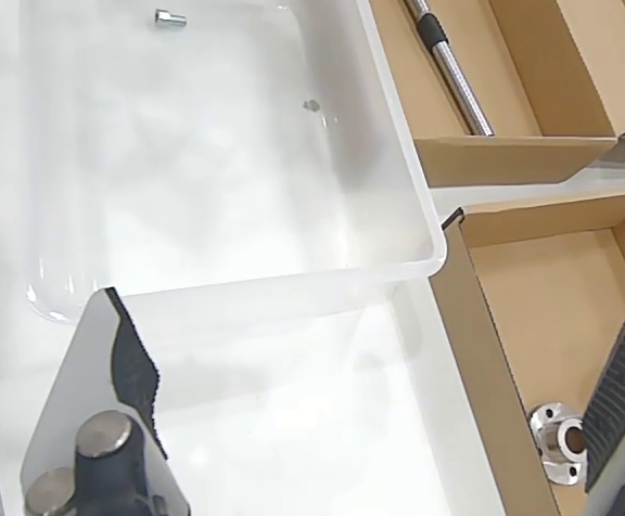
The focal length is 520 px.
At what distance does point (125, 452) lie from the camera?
0.083 meters

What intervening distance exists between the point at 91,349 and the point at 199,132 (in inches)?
11.63

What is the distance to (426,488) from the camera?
1.107 ft

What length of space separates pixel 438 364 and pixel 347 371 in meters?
0.067

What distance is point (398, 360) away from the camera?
360 millimetres

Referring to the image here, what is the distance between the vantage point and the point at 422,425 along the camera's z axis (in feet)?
1.146

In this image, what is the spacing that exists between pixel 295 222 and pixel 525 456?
21.3 cm

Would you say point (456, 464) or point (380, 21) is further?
point (380, 21)

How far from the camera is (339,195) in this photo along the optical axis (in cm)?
38.4

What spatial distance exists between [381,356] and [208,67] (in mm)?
246

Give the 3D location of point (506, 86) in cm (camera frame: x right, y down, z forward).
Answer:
(18.5, -16.5, 47.4)

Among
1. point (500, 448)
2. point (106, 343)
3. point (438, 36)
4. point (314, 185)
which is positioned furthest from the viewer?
point (438, 36)

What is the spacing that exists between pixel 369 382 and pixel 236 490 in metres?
0.101

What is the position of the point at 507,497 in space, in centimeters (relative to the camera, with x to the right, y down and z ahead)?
(12.7, 16.0, 33.3)

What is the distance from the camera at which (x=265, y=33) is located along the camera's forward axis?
1.376ft

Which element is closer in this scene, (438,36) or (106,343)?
(106,343)

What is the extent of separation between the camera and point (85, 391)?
0.097 metres

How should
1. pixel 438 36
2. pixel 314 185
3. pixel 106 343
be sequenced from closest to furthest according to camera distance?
1. pixel 106 343
2. pixel 314 185
3. pixel 438 36

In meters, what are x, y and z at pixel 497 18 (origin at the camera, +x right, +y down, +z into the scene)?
(0.190, -0.249, 0.506)

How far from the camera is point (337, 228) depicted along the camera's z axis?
0.378 metres

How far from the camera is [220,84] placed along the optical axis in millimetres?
395

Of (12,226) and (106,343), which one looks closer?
(106,343)

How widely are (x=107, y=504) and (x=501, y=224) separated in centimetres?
34.7
